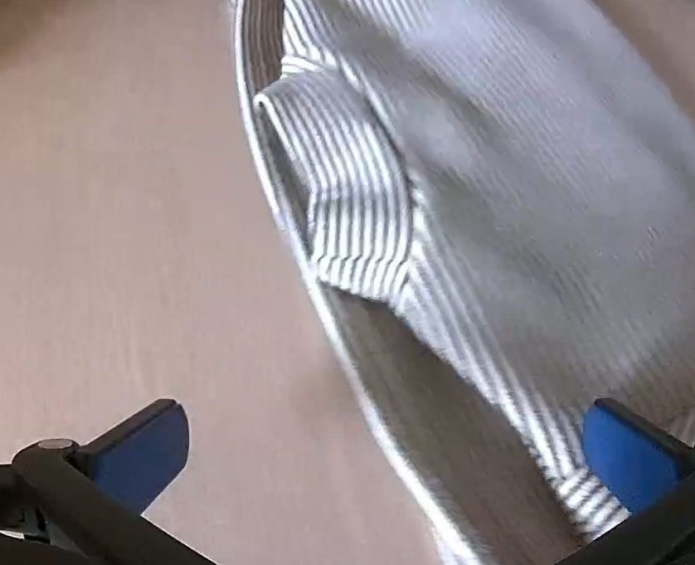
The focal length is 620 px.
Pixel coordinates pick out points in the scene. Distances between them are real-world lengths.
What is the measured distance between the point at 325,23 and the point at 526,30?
0.09m

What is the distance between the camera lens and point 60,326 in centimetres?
18.5

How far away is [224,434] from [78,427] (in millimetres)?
44

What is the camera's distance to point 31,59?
0.27 meters

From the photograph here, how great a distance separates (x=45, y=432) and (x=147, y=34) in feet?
0.69

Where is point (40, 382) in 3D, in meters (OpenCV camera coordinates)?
(-0.095, 0.031, 0.173)

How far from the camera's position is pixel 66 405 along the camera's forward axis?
0.558 feet

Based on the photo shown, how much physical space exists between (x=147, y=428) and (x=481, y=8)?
235mm

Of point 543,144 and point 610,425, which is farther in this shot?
point 543,144

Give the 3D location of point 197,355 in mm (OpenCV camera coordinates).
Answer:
(-46, 23, 186)

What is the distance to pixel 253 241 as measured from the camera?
8.42 inches

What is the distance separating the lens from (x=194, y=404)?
176 millimetres

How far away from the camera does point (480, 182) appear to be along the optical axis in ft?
0.66

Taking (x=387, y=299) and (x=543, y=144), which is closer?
(x=387, y=299)

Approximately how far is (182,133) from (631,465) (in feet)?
0.68

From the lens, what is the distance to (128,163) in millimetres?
230

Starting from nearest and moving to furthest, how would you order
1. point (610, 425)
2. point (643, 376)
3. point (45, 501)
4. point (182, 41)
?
point (45, 501)
point (610, 425)
point (643, 376)
point (182, 41)

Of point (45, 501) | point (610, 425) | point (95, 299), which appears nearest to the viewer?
point (45, 501)

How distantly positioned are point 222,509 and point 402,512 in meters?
0.05

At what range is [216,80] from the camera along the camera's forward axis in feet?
0.88

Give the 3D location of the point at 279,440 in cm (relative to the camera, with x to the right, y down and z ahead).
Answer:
(-2.0, 4.5, 17.3)

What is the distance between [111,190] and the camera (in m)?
0.22
